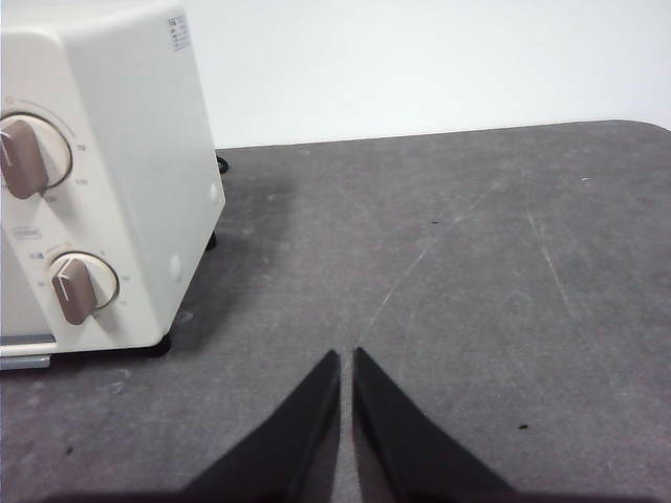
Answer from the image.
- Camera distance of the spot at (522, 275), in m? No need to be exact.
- 0.37 m.
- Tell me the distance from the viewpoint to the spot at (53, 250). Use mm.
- 251 mm.
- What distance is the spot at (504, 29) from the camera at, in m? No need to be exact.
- 0.62 m.
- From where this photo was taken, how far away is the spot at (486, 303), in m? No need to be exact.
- 0.35 m.
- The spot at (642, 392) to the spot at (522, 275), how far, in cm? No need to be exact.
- 13 cm.
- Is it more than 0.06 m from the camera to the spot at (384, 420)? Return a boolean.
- True
